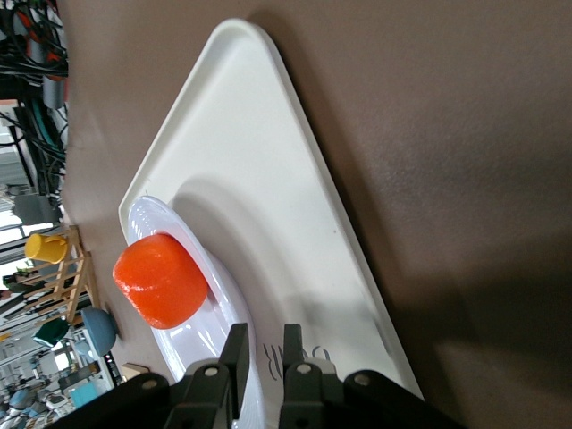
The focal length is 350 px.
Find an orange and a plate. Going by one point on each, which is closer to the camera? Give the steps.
Orange: at (157, 274), depth ≈ 25.0 cm
Plate: at (197, 340), depth ≈ 33.5 cm
Comparison: 25.0 < 33.5
Closer to the camera: orange
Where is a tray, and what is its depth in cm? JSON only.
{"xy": [233, 160], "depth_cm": 21.6}
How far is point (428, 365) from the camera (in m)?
0.150
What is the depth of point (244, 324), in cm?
15.5
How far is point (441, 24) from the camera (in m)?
0.108
